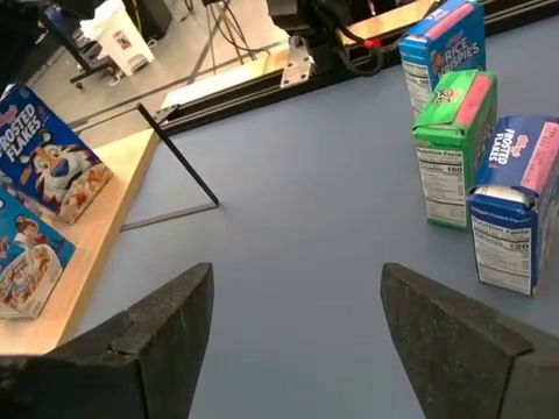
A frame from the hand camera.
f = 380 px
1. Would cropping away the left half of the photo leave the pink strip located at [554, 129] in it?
yes
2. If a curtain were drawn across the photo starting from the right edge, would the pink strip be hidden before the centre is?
yes
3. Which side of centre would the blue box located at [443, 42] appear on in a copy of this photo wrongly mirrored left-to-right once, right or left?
left
